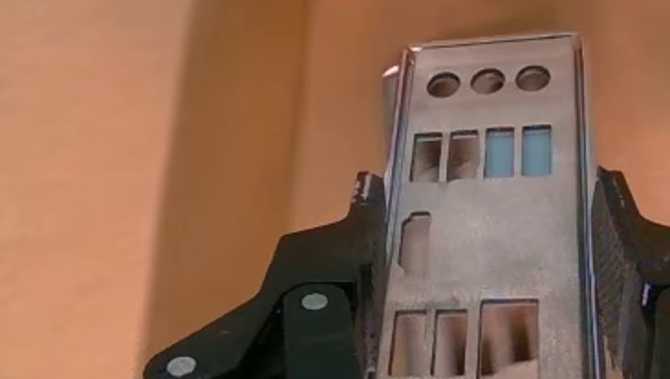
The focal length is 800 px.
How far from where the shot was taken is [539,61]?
0.185 m

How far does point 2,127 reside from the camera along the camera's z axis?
198 mm

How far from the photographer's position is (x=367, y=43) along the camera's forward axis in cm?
22.3

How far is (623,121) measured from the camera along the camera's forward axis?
0.188 meters

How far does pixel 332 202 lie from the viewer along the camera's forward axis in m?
0.213

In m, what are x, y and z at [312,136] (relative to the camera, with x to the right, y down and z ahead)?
(-0.005, -0.014, 0.221)

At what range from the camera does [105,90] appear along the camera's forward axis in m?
0.190

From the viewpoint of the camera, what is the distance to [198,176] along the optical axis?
186 millimetres

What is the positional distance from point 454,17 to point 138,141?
0.090 metres

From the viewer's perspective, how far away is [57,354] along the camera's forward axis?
0.579 feet

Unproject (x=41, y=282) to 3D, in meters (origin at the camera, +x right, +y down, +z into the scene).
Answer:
(-0.062, 0.020, 0.183)

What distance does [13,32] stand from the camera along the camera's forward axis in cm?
20.5

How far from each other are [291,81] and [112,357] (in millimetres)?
88

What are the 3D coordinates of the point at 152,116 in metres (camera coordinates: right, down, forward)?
(-0.039, -0.016, 0.183)

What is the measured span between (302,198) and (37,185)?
0.209 feet
